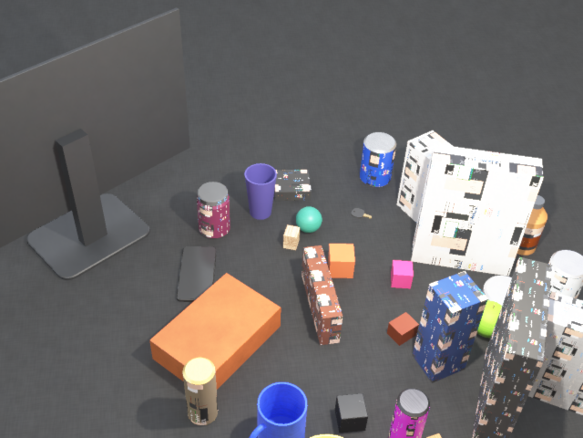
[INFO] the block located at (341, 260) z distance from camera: 1.54 m.
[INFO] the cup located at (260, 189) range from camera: 1.62 m.
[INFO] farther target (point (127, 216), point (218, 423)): Point (127, 216).
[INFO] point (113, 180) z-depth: 1.59 m.
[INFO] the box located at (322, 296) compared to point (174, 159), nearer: The box located at (322, 296).
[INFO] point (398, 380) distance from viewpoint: 1.40 m.
